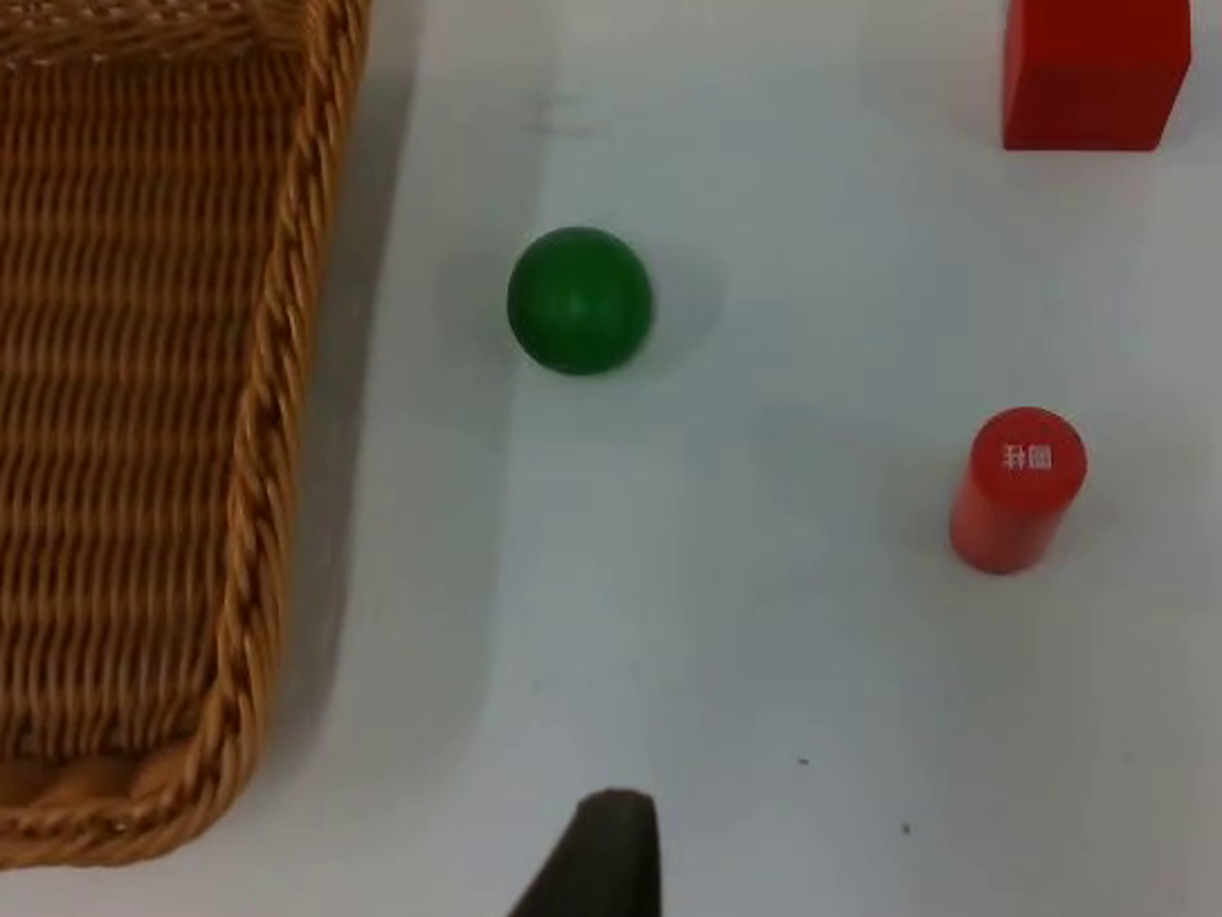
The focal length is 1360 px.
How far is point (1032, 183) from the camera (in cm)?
43.6
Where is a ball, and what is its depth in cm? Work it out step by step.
Location: (580, 297)
Endpoints: (506, 302), (654, 302)
Size in pixels = 654 − 506 = 148 px
Actual size ≈ 4.4 cm
Distance = focal length × actual size ÷ size in pixels = 1360 × 4.4 ÷ 148 = 40.4 cm
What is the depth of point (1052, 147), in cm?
43.6
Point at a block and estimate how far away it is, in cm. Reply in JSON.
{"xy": [1092, 43], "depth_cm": 39.4}
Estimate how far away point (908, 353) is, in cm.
42.0
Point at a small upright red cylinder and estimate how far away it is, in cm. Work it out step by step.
Location: (1014, 493)
Endpoints: (961, 472), (1065, 509)
Size in pixels = √((1065 − 961)² + (509 − 472)²) = 110 px
Actual size ≈ 2.7 cm
Distance = focal length × actual size ÷ size in pixels = 1360 × 2.7 ÷ 110 = 33.4 cm
